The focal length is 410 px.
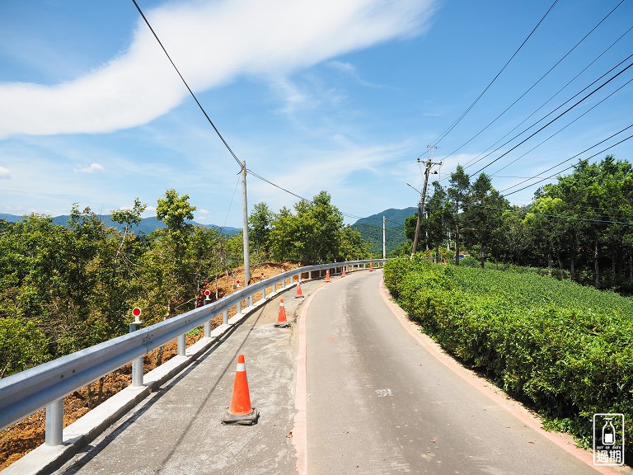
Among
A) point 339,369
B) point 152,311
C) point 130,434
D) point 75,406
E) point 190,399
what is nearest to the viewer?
point 130,434

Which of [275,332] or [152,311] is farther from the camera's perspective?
[152,311]

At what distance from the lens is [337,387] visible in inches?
259

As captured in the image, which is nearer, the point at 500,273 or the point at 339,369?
the point at 339,369

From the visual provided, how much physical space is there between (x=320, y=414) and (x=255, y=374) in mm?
1965

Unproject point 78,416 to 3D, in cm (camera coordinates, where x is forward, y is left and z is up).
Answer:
(1084, 630, -473)

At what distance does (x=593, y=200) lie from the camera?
146ft

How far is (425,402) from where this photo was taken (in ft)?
19.4

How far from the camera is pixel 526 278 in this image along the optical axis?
88.6ft

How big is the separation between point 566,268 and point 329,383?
56.4 meters

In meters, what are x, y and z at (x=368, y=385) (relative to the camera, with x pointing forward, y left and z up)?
(6.64, -0.85, -2.40)

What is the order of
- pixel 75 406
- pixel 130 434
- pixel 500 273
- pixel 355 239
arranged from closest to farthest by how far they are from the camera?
pixel 130 434
pixel 75 406
pixel 500 273
pixel 355 239

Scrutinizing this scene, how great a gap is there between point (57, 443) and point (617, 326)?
6.64 meters

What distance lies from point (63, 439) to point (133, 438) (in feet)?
2.30

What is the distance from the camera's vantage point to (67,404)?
495 inches

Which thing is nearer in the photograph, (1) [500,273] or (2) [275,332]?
(2) [275,332]

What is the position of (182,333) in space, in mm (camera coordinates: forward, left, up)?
(7582, 2482, -1779)

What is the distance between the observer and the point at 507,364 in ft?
20.4

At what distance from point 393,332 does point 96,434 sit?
26.1 feet

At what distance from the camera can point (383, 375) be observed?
719cm

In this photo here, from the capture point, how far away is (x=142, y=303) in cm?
1683

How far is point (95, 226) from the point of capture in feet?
67.9

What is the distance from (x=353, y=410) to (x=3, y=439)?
880cm
